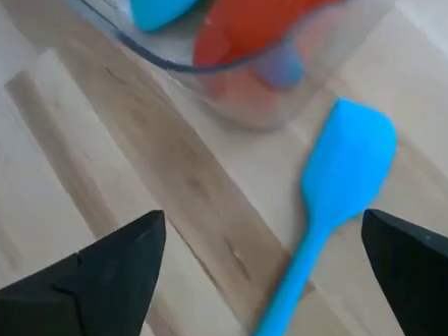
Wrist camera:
Tell the distance of the fingers tips to the handle located at <274, 324>. (in cm) A rough figure will do. Number only.
9

Lateral shift needed to align the end effector with the blue spatula located at <348, 164>, in cm? A rough figure will do.
right: 5

Determine the axial distance between the fingertips and the blue spatula located at <348, 164>. (in cm) A rough figure will do. Number only.
7

